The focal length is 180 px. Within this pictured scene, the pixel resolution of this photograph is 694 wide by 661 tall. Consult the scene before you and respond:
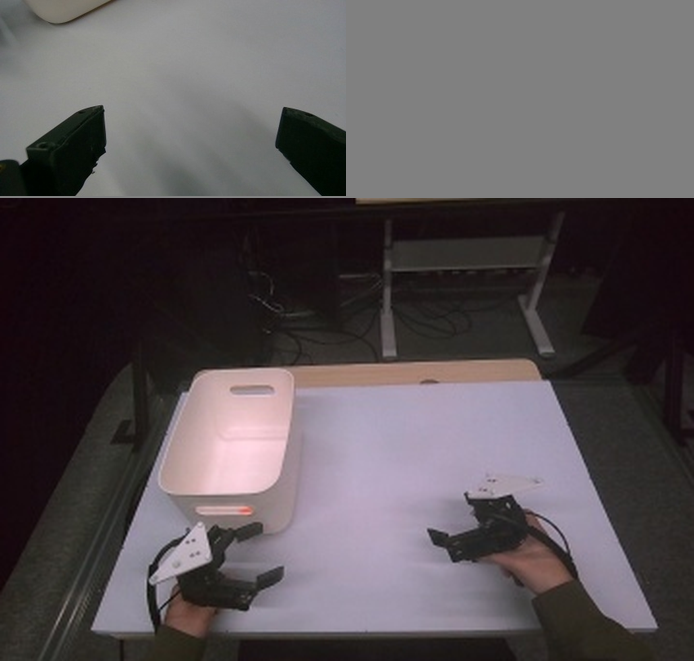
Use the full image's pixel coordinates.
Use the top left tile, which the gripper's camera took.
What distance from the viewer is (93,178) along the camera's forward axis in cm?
13.3

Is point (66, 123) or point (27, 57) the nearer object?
point (66, 123)

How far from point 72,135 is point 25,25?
30.6 cm

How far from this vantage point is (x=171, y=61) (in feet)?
0.637

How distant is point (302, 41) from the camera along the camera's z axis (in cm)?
19.2

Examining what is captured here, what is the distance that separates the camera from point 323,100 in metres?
0.149

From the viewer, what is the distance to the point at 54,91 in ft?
0.615

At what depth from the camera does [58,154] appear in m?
0.057

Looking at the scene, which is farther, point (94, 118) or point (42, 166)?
point (94, 118)

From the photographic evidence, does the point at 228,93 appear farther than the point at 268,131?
Yes

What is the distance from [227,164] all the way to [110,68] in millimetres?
153

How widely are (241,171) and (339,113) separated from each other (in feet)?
0.310

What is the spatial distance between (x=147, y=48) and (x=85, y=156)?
162mm

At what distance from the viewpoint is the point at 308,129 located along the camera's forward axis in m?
0.072

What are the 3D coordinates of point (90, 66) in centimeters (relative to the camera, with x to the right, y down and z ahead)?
(-9.5, -3.6, 20.4)

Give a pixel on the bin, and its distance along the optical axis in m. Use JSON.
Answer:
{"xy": [61, 10], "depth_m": 0.240}

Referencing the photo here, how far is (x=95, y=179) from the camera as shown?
0.434 ft

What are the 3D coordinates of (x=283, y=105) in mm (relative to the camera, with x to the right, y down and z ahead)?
(95, 7, 151)
